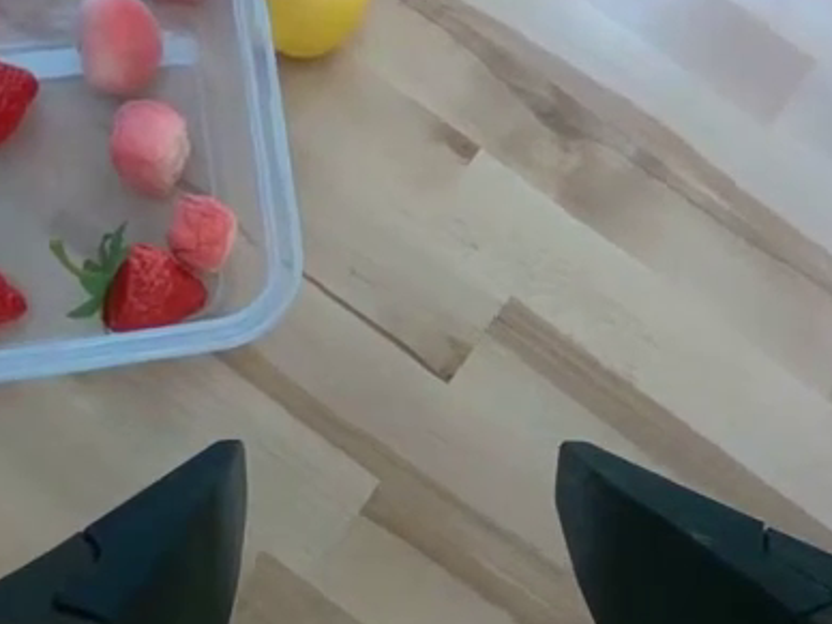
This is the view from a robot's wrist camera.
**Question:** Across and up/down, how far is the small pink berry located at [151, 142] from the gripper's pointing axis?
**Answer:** Shift 8.2 centimeters left and 3.9 centimeters up.

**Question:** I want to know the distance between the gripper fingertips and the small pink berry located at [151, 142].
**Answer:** Estimated at 18.1 centimeters.

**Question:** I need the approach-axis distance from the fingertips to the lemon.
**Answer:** Looks like 18.7 centimeters.

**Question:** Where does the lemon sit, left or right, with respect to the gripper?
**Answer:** Left for the lemon.

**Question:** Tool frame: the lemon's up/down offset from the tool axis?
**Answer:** Offset is 7.8 centimeters up.

